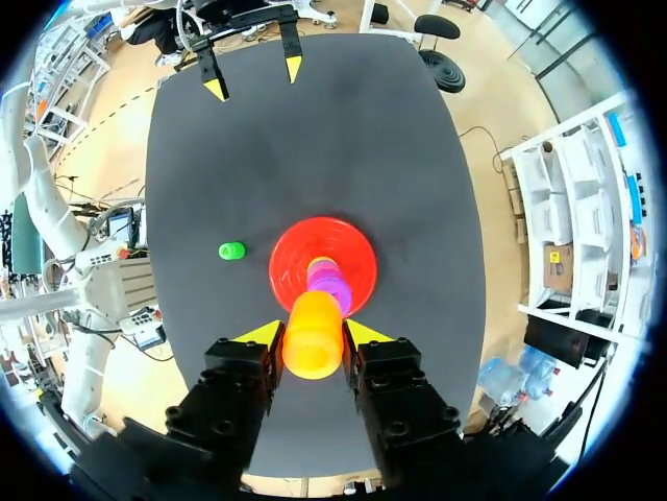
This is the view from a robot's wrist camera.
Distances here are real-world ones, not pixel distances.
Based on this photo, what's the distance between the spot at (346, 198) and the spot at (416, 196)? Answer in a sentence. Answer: The direct distance between the spot at (346, 198) and the spot at (416, 196) works out to 12.4 centimeters.
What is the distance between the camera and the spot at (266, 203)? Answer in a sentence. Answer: Along the camera's viewing axis, the spot at (266, 203) is 35.8 centimeters out.
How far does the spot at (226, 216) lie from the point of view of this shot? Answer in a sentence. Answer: The range from the camera to the spot at (226, 216) is 35.9 centimeters.
